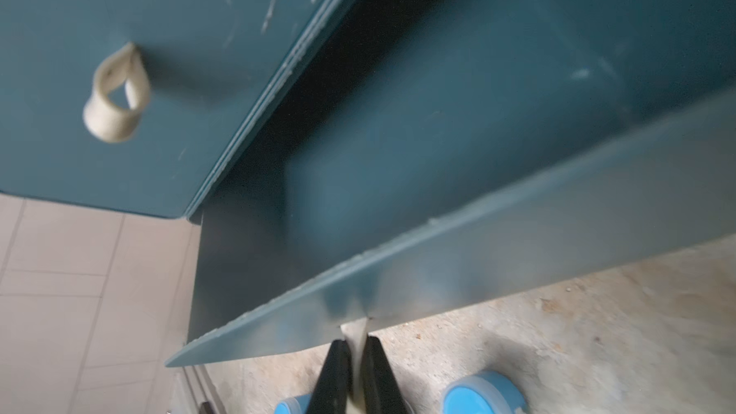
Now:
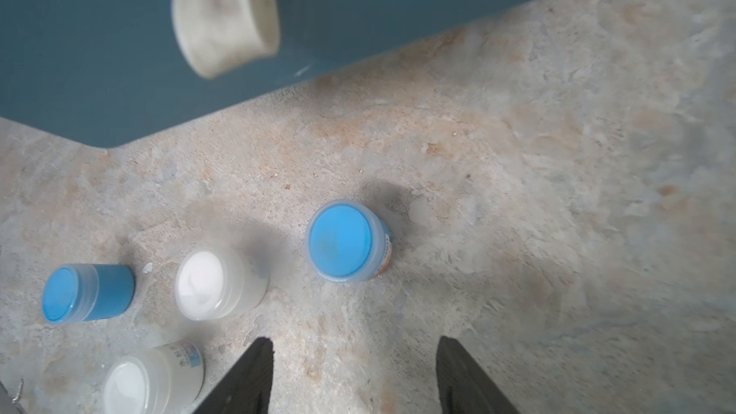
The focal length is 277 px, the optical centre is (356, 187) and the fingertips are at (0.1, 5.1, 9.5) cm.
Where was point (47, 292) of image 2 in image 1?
out of view
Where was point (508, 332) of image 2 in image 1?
out of view
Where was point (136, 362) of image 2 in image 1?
out of view
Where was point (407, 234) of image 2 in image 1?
[543, 400]
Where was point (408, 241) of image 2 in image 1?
[546, 408]
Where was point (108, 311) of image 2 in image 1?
out of view
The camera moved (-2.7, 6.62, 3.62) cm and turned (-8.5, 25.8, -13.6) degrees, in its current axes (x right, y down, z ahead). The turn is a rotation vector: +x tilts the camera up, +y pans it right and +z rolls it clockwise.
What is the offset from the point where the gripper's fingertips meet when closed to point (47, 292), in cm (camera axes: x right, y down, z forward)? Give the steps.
Match in image 1: out of view, so can't triangulate
Depth by eye ≈ 17.1 cm
Right of the camera ≈ -19.2 cm
Down from the camera ≈ 6.1 cm
Offset = (right, down, depth) - fingertips = (-19.2, 6.1, 17.1) - (0.1, 5.1, 9.5) = (-19.3, 1.0, 7.6) cm
Would closing now pinch that exact spot? no
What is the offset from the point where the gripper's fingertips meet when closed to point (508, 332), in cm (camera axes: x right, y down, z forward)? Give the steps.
Match in image 1: out of view, so can't triangulate
Depth by eye ≈ 11.9 cm
Right of the camera ≈ 6.6 cm
Down from the camera ≈ 5.8 cm
Offset = (right, down, depth) - fingertips = (6.6, 5.8, 11.9) - (0.1, 5.1, 9.5) = (6.5, 0.7, 2.4) cm
Would closing now pinch that exact spot? no
